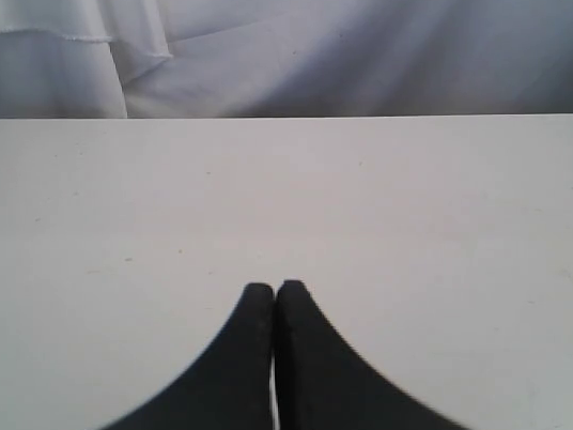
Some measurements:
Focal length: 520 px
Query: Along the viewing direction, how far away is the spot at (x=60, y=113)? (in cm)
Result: 87.0
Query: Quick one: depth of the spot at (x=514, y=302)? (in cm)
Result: 38.7
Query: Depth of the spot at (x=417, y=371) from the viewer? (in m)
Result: 0.335
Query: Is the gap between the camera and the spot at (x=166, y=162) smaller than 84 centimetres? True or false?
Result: true
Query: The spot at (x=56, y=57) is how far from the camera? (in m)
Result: 0.807
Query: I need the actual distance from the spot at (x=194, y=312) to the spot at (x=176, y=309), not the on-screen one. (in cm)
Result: 1.3
